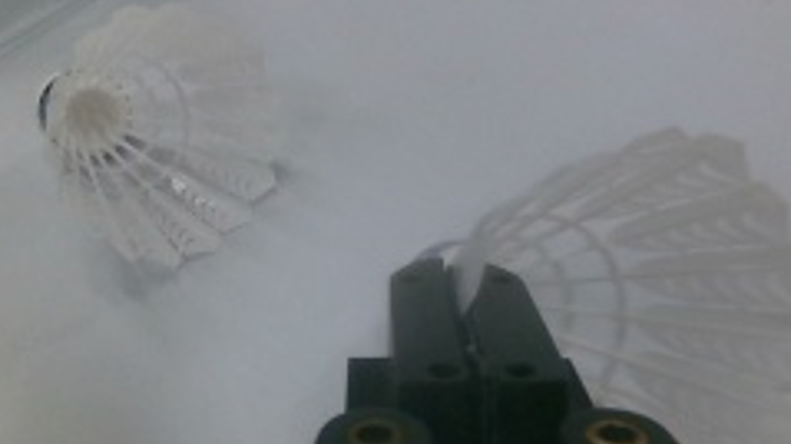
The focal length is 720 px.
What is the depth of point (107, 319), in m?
0.19
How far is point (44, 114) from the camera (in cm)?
21.4
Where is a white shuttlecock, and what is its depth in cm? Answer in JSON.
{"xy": [160, 107], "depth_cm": 20.5}
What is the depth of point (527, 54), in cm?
22.3
